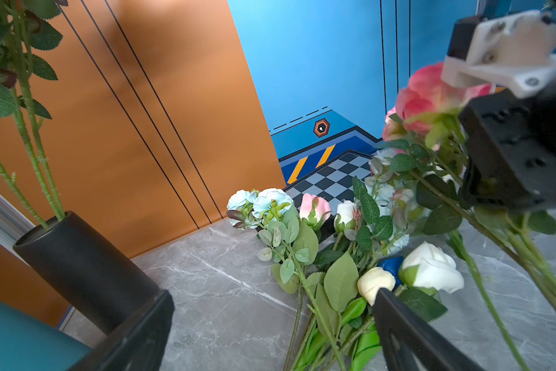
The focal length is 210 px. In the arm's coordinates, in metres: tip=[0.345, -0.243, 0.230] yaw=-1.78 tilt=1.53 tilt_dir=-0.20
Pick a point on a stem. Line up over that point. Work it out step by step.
Stem: pixel (296, 325)
Spot straight below the gripper: below the picture
Error right in the picture: about -0.024 m
Error up in the picture: about 0.091 m
Picture right, in the arm's axes = (cos(yaw), sin(yaw)) = (cos(-1.78), sin(-1.78)) = (-0.208, -0.978)
Picture up, in the arm's axes = (-sin(yaw), cos(yaw)) = (0.978, -0.208)
Move = error right * picture right + error up * picture up = -0.024 * (-0.208, -0.978) + 0.091 * (0.978, -0.208) = (0.094, 0.005) m
New position = tip + move = (0.345, -0.243) + (0.094, 0.005) = (0.439, -0.238) m
Distance to move = sqrt(0.094^2 + 0.005^2) = 0.094 m
Lined up before the move (within 0.02 m)? 0.094 >= 0.02, so no
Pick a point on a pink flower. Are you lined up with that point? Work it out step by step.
Pink flower: pixel (322, 206)
Spot straight below the gripper: below the picture
Error right in the picture: about 0.048 m
Error up in the picture: about 0.235 m
Picture right, in the arm's axes = (cos(yaw), sin(yaw)) = (cos(-1.78), sin(-1.78)) = (-0.208, -0.978)
Picture up, in the arm's axes = (-sin(yaw), cos(yaw)) = (0.978, -0.208)
Move = error right * picture right + error up * picture up = 0.048 * (-0.208, -0.978) + 0.235 * (0.978, -0.208) = (0.220, -0.096) m
New position = tip + move = (0.345, -0.243) + (0.220, -0.096) = (0.565, -0.339) m
Distance to move = sqrt(0.220^2 + (-0.096)^2) = 0.240 m
Lined up (within 0.02 m)? 0.240 >= 0.02, so no
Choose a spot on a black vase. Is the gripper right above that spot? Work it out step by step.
Black vase: pixel (69, 254)
Spot straight below the gripper: below the picture
Error right in the picture: about -0.313 m
Error up in the picture: about 0.149 m
Picture right, in the arm's axes = (cos(yaw), sin(yaw)) = (cos(-1.78), sin(-1.78)) = (-0.208, -0.978)
Picture up, in the arm's axes = (-sin(yaw), cos(yaw)) = (0.978, -0.208)
Move = error right * picture right + error up * picture up = -0.313 * (-0.208, -0.978) + 0.149 * (0.978, -0.208) = (0.211, 0.275) m
New position = tip + move = (0.345, -0.243) + (0.211, 0.275) = (0.556, 0.032) m
Distance to move = sqrt(0.211^2 + 0.275^2) = 0.347 m
Lined up (within 0.02 m)? 0.347 >= 0.02, so no
